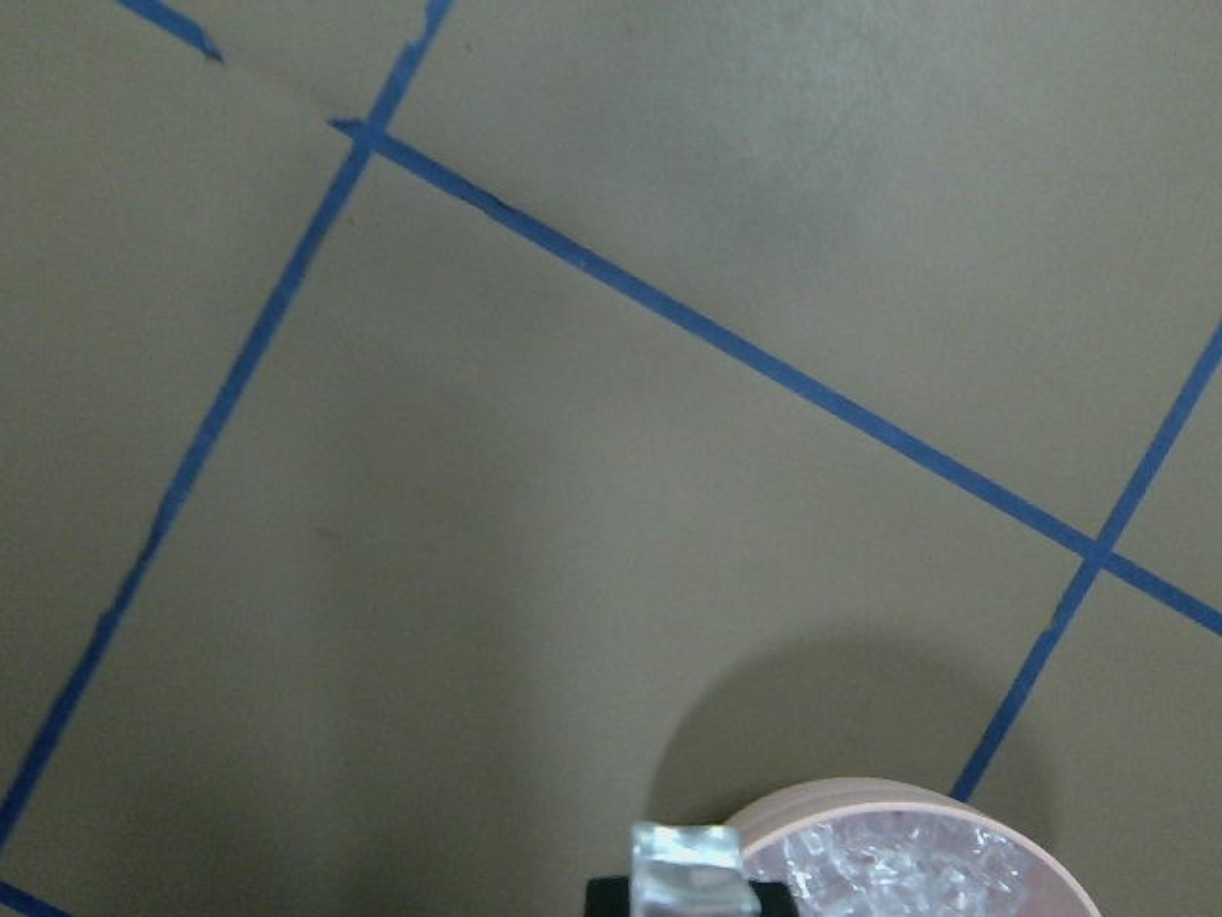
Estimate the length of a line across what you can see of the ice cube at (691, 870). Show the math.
True size ≈ 2.0 cm
Opposite edges: (631, 870), (743, 870)
Size in the image = 743 − 631 = 112 px
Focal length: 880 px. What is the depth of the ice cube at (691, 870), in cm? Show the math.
Depth = focal length × true size ÷ size in the image = 880 × 2.0 ÷ 112 = 15.7 cm
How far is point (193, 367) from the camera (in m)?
0.41
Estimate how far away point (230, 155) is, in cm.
40.2
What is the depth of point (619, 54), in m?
0.41
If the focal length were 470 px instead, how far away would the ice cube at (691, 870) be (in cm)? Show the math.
Depth = focal length × true size ÷ size in the image = 470 × 2.0 ÷ 112 = 8.4 cm
